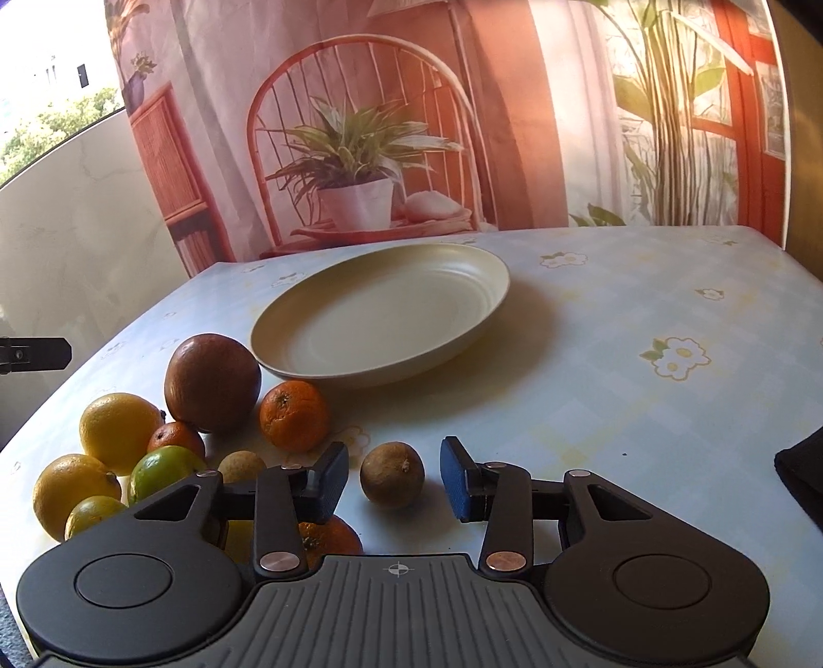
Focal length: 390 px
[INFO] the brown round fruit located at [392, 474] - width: 2 centimeters
